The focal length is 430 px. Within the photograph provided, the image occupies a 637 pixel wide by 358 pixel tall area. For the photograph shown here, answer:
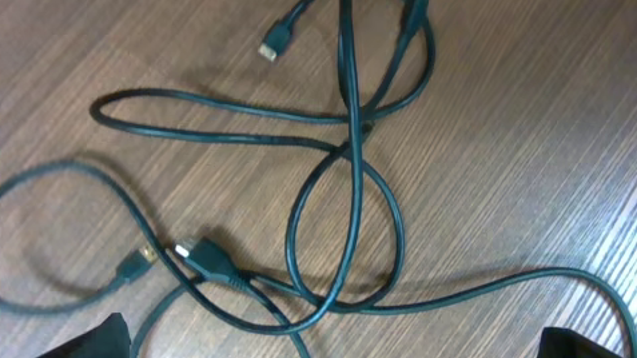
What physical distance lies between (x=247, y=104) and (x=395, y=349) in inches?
7.74

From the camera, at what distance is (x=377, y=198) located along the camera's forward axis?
0.298m

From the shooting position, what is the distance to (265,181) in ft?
1.003

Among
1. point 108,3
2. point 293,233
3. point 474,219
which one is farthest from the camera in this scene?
point 108,3

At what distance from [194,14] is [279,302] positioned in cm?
22.3

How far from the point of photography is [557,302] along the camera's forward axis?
27.5 cm

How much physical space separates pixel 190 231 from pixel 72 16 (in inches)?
7.61

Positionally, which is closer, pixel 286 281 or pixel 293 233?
pixel 293 233

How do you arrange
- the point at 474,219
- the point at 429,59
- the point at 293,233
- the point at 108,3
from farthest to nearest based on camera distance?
the point at 108,3, the point at 429,59, the point at 474,219, the point at 293,233

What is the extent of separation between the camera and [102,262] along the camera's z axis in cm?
30.4

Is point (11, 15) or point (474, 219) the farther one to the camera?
point (11, 15)

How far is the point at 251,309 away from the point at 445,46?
9.10 inches

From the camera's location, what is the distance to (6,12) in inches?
13.65

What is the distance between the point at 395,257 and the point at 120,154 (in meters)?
0.208

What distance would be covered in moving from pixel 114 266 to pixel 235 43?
18.1 centimetres

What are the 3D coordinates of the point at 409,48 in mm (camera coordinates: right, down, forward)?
(67, -95, 317)

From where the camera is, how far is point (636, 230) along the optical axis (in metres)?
0.279

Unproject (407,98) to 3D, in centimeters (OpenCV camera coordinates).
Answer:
(6.4, -5.7, 30.6)

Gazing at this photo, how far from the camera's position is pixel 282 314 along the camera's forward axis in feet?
0.932

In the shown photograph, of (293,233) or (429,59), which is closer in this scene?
(293,233)

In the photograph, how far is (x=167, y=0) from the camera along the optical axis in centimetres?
33.8

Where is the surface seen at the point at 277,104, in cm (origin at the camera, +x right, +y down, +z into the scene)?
(-2.9, -5.3, 31.6)

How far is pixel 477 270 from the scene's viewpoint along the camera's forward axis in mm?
283
